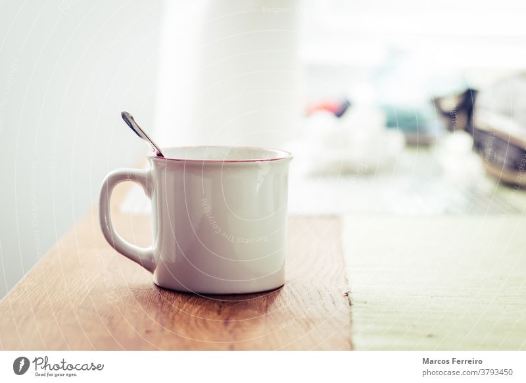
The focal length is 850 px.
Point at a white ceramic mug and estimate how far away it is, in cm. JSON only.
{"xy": [210, 218], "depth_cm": 50.4}
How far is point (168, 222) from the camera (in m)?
0.513
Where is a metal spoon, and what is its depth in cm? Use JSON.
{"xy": [140, 132], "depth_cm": 51.5}
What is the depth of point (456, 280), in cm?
54.6
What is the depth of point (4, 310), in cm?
49.7
